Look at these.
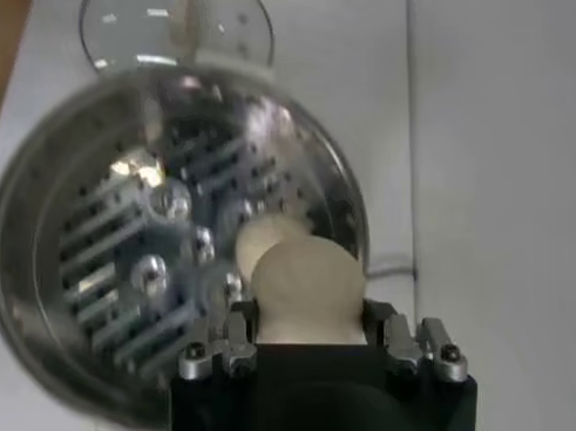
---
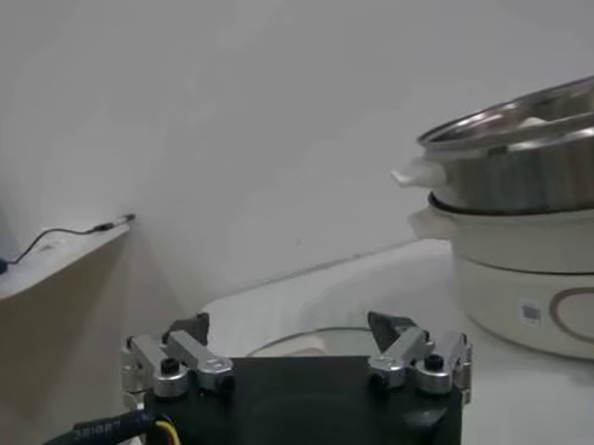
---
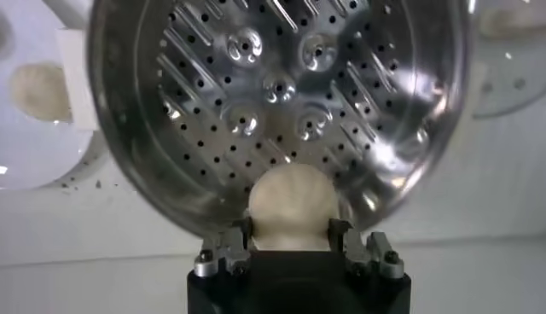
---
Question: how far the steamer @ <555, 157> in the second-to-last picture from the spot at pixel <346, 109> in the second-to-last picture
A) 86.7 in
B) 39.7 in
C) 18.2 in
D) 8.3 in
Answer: C) 18.2 in

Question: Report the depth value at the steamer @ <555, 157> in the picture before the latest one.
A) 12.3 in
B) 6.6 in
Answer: A) 12.3 in

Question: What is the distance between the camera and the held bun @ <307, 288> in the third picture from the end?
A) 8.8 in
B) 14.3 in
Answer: A) 8.8 in

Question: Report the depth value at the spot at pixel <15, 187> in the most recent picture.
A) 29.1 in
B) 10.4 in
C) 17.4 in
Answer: C) 17.4 in

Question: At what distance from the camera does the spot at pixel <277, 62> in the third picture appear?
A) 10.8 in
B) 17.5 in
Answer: A) 10.8 in

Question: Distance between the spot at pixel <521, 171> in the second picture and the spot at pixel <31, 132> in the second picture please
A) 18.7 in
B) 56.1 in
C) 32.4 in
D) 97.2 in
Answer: C) 32.4 in

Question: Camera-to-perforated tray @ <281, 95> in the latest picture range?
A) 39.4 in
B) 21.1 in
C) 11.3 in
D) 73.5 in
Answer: C) 11.3 in

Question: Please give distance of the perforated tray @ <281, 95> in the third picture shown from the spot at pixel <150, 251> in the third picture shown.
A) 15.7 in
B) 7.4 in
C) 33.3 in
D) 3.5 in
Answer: A) 15.7 in

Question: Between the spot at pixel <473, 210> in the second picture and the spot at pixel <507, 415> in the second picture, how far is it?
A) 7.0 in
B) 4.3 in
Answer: A) 7.0 in

